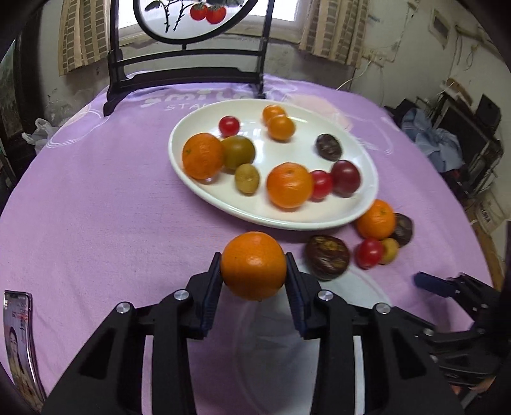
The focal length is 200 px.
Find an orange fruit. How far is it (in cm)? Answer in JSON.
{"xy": [252, 262], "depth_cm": 9.5}
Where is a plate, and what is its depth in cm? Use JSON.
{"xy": [332, 212], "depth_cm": 19.1}
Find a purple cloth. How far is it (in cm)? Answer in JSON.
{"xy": [100, 225], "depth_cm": 15.4}
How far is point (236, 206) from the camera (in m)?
0.178
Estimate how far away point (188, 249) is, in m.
0.157
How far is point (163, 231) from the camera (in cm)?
16.3
